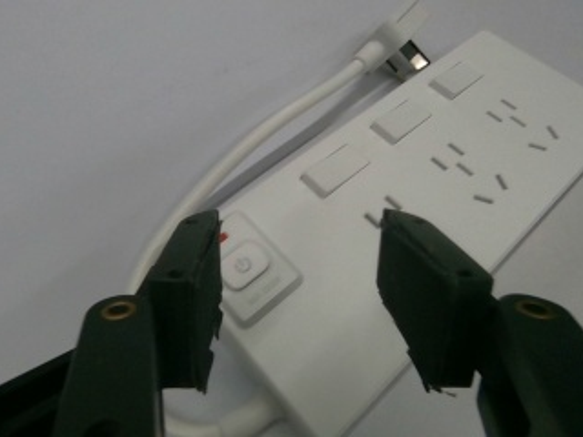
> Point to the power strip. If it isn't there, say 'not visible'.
(x=456, y=155)
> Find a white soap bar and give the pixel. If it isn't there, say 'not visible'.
not visible
